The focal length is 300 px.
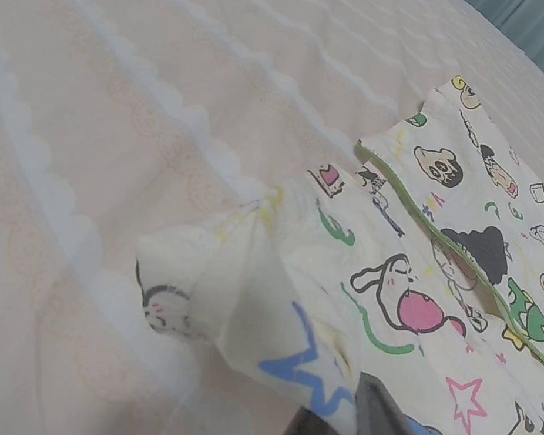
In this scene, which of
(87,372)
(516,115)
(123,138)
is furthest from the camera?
(516,115)

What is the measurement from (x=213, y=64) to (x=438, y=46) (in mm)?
368

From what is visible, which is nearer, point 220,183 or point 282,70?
point 220,183

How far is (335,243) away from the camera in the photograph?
0.13 metres

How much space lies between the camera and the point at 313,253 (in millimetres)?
122

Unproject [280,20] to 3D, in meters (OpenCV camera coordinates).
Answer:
(0.000, -0.184, 0.260)

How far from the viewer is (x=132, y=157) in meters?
0.14

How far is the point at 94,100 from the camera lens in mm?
155

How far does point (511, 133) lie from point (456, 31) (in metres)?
0.32

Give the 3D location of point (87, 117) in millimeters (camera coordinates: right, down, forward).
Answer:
(-97, -50, 148)

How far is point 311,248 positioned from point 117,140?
0.354 feet

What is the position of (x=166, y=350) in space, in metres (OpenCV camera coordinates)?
(-0.040, 0.048, 0.108)

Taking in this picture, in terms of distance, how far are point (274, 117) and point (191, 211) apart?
0.274ft

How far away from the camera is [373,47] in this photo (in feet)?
0.94

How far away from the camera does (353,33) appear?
0.29 m

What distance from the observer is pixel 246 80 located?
19.7 cm

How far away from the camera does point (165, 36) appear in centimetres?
20.1

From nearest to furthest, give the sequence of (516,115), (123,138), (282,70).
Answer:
1. (123,138)
2. (282,70)
3. (516,115)

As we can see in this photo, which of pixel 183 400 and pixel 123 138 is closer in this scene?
pixel 183 400

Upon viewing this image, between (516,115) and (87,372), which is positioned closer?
(87,372)

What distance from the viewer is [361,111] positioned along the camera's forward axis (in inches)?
8.55

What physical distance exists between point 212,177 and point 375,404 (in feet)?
0.39

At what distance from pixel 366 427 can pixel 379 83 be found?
0.27m
